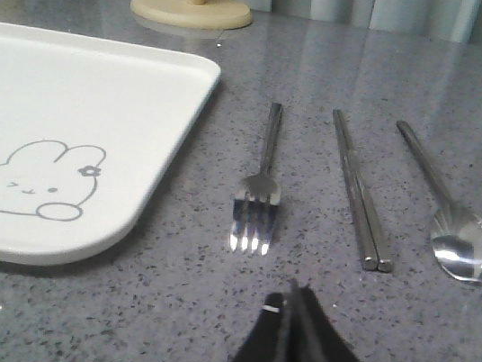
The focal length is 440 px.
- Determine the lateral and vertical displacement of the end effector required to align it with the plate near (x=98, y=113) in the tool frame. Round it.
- left by 5 in; up by 1 in
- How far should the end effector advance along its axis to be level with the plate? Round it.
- ~8 in
